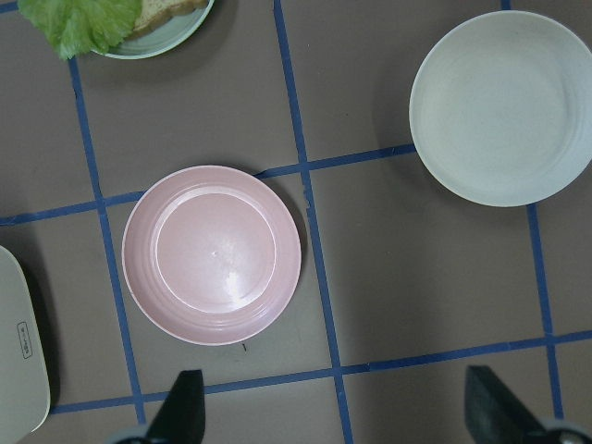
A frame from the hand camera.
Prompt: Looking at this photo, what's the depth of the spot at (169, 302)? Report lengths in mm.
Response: Around 502 millimetres.

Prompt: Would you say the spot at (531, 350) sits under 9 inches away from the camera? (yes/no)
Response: No.

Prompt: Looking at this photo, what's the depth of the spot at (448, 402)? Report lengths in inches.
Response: Around 19.5 inches.

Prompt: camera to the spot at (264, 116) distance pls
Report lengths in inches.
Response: Around 19.1 inches.

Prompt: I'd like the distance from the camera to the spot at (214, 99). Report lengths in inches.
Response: Around 19.2 inches.

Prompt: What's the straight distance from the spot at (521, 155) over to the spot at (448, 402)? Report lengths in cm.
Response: Around 29.0 centimetres.

